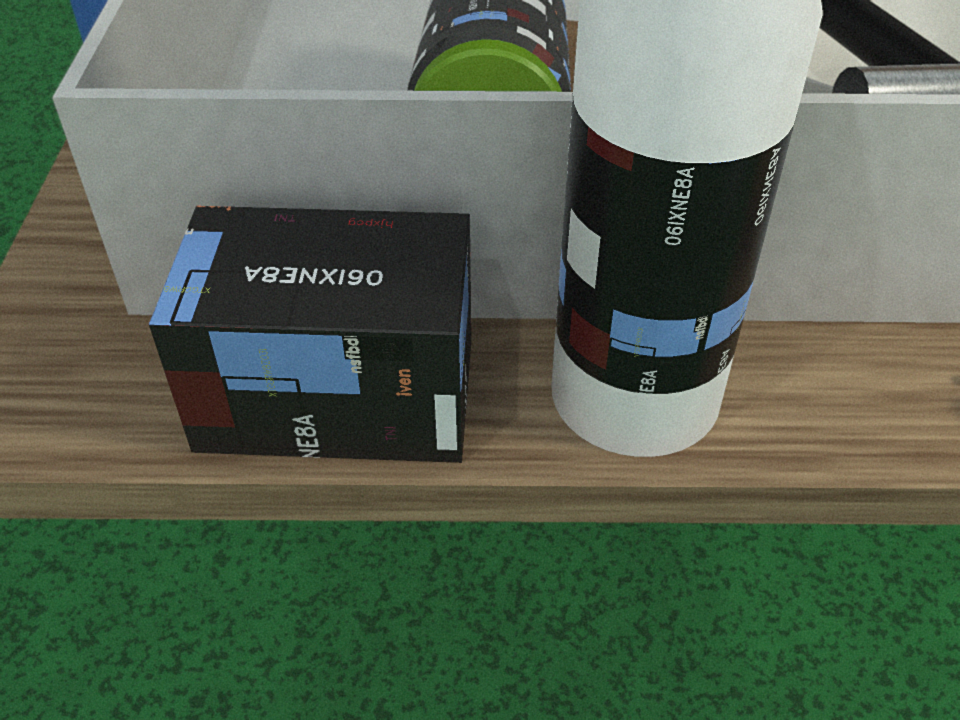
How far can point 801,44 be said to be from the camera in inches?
11.86

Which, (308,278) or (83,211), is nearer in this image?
(308,278)

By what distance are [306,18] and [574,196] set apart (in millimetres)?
400

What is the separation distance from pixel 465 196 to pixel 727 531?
3.636ft

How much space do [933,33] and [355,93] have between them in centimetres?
41.3

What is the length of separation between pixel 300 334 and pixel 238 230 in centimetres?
6.6

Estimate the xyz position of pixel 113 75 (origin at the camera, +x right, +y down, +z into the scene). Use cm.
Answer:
(-16.4, -12.7, 44.8)

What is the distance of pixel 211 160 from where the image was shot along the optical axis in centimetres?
42.3

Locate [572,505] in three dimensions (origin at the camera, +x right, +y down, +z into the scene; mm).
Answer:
(40, 62, 429)

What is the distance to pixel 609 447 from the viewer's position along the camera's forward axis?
42.8 centimetres

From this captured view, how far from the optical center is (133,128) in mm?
412

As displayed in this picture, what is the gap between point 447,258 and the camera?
0.398m

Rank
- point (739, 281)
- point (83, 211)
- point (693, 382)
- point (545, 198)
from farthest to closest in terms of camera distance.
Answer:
point (83, 211) > point (545, 198) > point (693, 382) > point (739, 281)

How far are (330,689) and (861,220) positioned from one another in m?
1.022

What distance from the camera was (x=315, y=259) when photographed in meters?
0.398

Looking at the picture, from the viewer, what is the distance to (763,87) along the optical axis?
0.996 ft

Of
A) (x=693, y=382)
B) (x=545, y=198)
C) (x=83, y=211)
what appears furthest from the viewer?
(x=83, y=211)

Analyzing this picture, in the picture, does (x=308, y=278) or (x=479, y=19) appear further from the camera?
(x=479, y=19)

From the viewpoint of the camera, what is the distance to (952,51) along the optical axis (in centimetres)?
61.9

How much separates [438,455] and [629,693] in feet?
3.113

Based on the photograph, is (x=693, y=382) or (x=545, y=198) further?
(x=545, y=198)

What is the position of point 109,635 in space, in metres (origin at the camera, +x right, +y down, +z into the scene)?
(-0.488, 0.363, 1.323)

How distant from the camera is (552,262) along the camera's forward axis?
461 millimetres
